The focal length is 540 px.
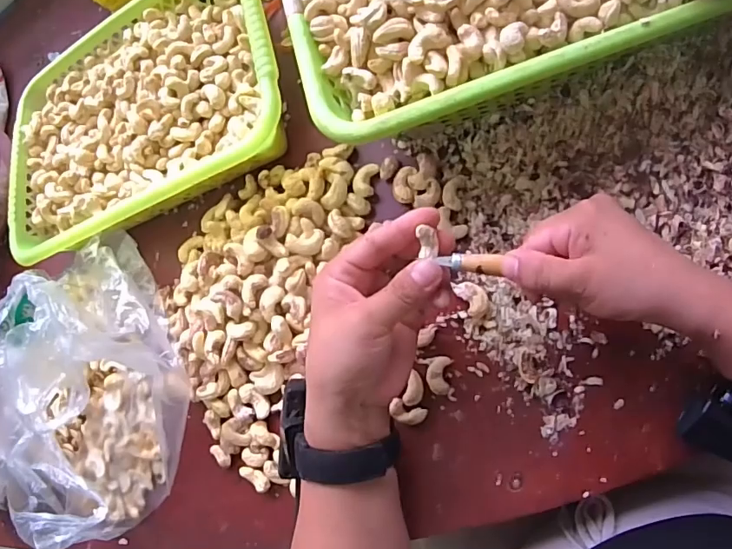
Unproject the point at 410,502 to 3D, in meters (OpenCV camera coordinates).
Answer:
(0.035, 0.166, 0.364)

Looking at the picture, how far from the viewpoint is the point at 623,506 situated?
34.5 centimetres

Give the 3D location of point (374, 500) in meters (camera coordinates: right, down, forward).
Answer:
(0.008, 0.140, 0.312)

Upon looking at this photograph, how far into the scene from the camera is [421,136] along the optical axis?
1.303 ft

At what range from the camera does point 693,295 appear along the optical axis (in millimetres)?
237

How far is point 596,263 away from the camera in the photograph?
0.837 feet

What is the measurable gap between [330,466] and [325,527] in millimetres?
45

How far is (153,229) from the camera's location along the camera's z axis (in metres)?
0.491

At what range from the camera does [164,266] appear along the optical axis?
479 millimetres

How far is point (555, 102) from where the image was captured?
355 mm

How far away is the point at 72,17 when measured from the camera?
652mm

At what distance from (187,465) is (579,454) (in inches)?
12.38

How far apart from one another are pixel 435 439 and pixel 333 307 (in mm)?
138

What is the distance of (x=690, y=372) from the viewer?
30.6 cm

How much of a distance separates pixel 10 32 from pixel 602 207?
0.954m

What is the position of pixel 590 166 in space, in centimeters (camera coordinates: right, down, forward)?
(15.7, -7.2, 34.2)
